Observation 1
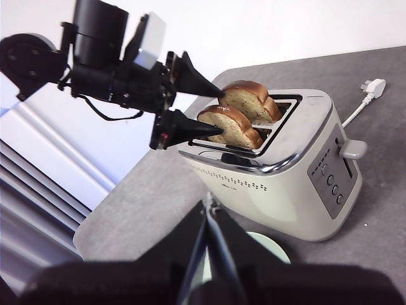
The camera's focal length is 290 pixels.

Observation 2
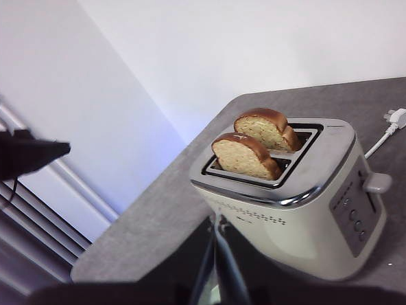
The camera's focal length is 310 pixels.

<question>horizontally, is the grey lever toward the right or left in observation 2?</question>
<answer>right</answer>
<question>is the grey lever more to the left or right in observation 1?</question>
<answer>right</answer>
